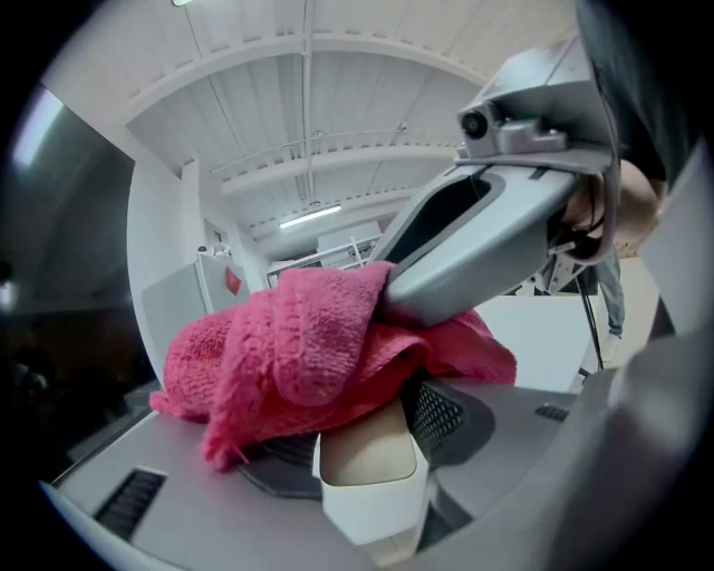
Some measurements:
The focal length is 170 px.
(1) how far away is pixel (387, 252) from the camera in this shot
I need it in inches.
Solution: 4
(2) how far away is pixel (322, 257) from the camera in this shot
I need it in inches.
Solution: 146
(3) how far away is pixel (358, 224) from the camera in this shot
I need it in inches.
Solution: 165
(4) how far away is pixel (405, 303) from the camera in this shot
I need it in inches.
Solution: 3
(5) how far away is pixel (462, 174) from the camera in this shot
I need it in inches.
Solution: 4
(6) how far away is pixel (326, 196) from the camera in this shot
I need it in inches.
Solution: 127
